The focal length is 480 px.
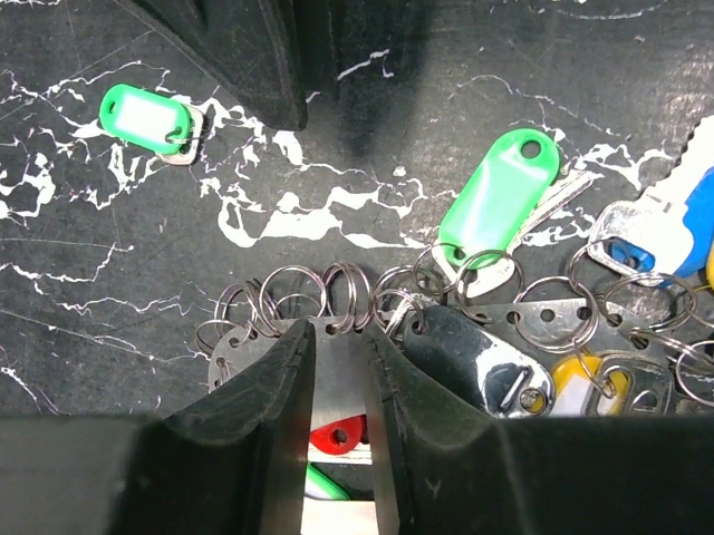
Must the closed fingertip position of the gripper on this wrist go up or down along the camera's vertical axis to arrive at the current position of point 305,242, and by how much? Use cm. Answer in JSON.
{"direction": "up", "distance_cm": 2.8}

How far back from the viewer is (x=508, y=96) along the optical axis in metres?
0.157

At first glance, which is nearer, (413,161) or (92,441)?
(92,441)

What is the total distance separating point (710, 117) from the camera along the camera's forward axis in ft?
0.454

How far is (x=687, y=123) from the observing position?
141mm

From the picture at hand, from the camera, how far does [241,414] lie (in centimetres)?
7.5

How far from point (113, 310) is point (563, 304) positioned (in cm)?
17.9

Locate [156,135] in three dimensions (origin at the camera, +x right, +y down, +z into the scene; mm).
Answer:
(-82, -54, 195)

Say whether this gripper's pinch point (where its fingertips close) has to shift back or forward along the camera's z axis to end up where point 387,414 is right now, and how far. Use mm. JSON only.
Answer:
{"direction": "back", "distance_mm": 71}

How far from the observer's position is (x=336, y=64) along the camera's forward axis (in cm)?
17.6

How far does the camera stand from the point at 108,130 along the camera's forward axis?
20.6 cm

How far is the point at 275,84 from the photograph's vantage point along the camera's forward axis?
0.424 feet

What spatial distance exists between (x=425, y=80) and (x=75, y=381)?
0.643 feet

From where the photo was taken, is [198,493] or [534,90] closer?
[198,493]

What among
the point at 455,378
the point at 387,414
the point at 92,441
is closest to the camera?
the point at 92,441

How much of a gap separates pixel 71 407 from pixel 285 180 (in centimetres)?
14.4

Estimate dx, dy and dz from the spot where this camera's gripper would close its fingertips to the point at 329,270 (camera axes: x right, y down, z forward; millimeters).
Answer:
(-4, -18, 24)

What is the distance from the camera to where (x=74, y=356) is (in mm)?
213

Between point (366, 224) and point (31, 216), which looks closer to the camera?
point (366, 224)

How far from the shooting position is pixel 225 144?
190mm

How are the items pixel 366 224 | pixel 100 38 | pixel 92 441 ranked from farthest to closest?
1. pixel 100 38
2. pixel 366 224
3. pixel 92 441

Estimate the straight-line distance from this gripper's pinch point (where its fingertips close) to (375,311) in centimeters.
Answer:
2.1

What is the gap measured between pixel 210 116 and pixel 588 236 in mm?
147

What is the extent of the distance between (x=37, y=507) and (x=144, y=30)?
0.223 metres

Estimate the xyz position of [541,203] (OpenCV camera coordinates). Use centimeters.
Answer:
(5.7, -2.0, 15.0)

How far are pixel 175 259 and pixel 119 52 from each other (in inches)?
3.81

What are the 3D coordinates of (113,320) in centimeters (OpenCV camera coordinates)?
(-10.6, 2.3, 20.6)
